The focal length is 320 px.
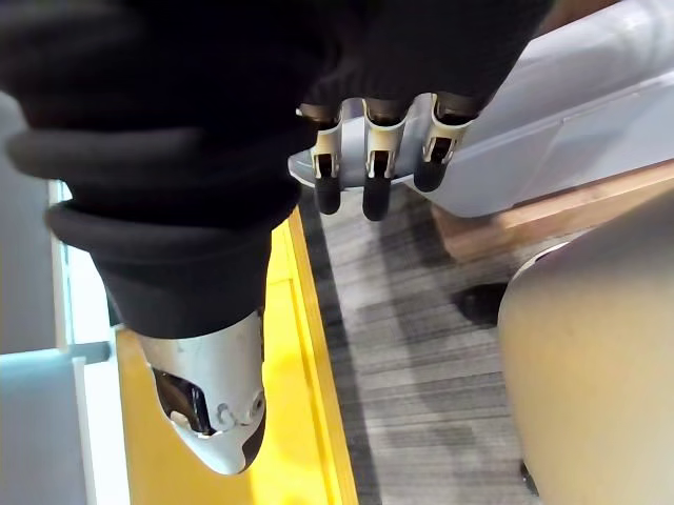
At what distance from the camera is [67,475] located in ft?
2.549

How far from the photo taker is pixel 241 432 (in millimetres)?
70

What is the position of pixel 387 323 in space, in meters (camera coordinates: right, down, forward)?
(0.111, 0.116, 0.622)

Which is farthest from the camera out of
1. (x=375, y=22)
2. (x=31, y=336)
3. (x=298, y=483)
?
(x=31, y=336)

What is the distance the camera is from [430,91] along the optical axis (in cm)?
7.0

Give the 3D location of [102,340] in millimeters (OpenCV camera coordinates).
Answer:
(-668, 226, 940)

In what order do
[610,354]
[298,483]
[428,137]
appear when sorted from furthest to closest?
[298,483]
[428,137]
[610,354]

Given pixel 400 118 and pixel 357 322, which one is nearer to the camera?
pixel 400 118

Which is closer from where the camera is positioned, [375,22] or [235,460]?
[375,22]

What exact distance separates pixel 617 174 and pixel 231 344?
0.419 m

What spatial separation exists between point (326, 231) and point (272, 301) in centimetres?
26.7

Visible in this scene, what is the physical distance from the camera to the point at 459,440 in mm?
549

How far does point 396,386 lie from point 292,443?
243 millimetres

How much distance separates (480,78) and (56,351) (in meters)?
1.103

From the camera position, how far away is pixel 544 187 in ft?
1.046

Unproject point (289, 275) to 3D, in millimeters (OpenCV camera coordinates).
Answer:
(-62, 17, 484)

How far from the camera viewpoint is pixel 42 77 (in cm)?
3.8

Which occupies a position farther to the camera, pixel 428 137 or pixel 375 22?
pixel 428 137

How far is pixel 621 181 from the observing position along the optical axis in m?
0.326

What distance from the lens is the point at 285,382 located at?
1.484 feet

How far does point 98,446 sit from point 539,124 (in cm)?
110.2

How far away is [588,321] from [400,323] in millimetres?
519

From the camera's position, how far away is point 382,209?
15.0cm
